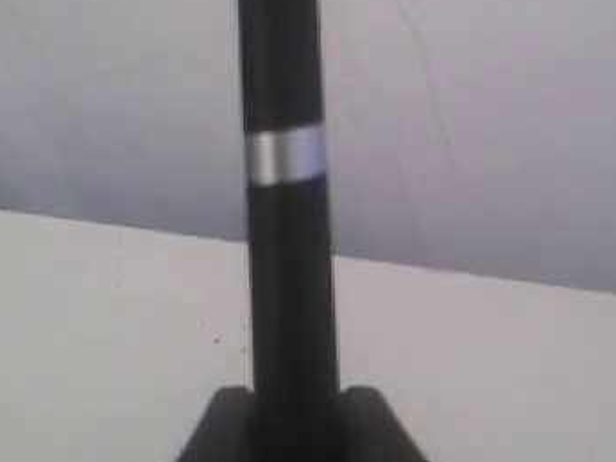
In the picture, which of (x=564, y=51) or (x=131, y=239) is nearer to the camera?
(x=564, y=51)

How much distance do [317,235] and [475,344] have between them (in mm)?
358

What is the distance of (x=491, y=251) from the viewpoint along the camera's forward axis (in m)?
0.532

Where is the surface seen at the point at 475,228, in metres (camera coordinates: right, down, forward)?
(0.099, -0.002, 0.526)

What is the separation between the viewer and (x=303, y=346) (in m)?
0.105

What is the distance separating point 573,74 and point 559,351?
0.134 meters

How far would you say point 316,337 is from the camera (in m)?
0.106

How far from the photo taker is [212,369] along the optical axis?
473mm

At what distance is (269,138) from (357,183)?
1.448ft

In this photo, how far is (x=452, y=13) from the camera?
434 millimetres

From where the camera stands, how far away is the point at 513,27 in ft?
1.391

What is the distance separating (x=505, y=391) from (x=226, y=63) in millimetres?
250

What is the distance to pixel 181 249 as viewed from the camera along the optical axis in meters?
0.560

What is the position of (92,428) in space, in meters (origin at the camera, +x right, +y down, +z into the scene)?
(-0.112, 0.103, 0.458)

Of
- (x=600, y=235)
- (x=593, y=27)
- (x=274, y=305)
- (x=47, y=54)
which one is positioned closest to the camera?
(x=274, y=305)

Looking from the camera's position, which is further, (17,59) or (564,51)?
(17,59)

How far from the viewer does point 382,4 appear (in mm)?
449

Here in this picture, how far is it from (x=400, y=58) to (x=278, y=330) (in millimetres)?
380

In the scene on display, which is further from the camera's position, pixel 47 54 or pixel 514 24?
pixel 47 54

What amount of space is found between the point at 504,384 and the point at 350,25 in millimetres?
200

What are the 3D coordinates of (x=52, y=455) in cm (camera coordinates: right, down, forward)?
(-13.0, 11.5, 45.0)

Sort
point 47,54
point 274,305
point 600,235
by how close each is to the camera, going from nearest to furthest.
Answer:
point 274,305
point 600,235
point 47,54

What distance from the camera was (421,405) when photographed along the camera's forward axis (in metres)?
0.427
